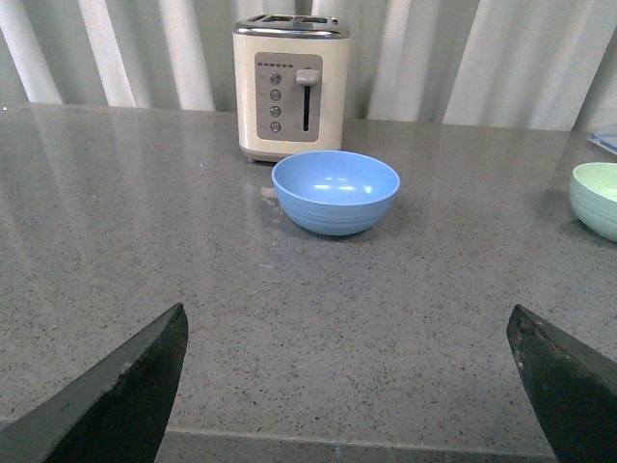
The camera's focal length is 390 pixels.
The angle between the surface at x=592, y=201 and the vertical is 16°.
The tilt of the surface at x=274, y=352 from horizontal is 0°.
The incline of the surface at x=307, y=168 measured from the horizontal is 70°.
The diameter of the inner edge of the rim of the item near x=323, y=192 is 12.9 centimeters.
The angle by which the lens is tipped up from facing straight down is 59°.
